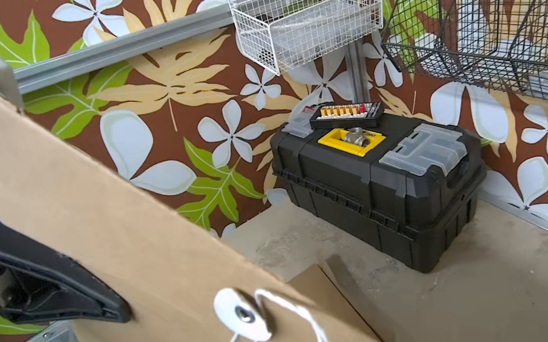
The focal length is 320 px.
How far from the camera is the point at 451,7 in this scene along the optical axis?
1.798ft

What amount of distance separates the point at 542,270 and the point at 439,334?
0.20 m

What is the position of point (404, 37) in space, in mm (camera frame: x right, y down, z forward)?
(284, -266, 673)

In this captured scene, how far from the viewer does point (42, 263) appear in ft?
0.57

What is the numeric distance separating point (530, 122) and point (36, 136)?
644mm

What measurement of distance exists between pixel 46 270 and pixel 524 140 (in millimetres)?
666

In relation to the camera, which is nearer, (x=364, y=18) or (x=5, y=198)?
(x=5, y=198)

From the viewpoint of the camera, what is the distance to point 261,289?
11.1 cm

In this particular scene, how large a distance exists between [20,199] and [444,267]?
555 mm

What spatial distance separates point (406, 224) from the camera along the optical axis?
465 mm

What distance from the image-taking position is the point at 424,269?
0.51 metres

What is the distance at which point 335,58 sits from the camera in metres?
0.84

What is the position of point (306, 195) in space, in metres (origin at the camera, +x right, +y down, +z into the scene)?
(0.077, 0.051, 0.709)

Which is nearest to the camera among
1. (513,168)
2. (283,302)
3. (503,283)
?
(283,302)

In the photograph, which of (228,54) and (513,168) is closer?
(513,168)

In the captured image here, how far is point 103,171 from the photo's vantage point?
0.12 m

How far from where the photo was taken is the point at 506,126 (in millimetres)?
539

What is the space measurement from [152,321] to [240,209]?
693mm

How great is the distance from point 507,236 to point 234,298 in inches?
23.36

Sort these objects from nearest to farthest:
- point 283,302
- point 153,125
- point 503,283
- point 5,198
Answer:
1. point 283,302
2. point 5,198
3. point 503,283
4. point 153,125

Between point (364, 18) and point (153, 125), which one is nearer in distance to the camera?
point (364, 18)

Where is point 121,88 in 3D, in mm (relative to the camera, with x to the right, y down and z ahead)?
(-262, -133, 659)

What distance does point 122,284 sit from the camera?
6.37 inches
